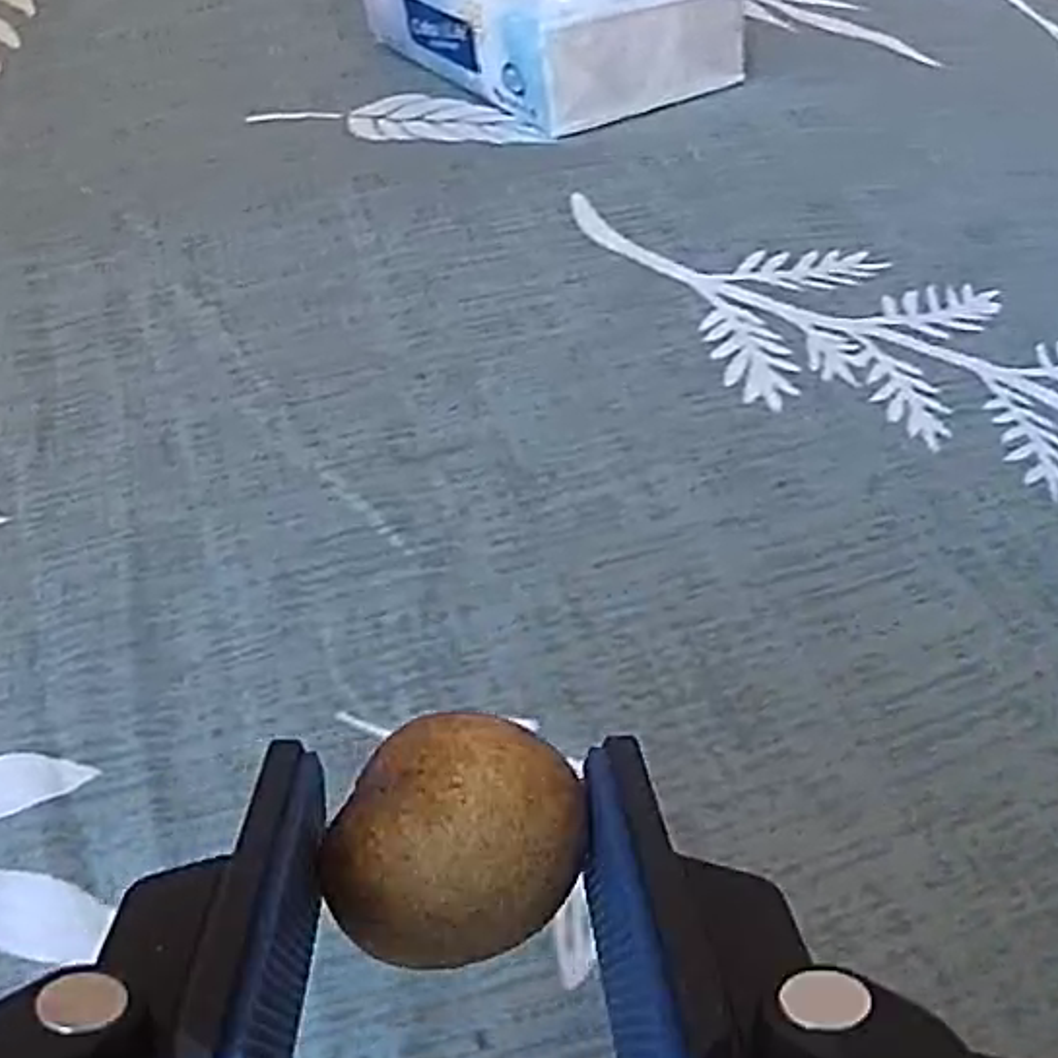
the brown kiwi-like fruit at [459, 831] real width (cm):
2
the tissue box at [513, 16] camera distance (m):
0.37
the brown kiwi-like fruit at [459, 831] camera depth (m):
0.11
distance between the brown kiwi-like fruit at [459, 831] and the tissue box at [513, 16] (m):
0.32
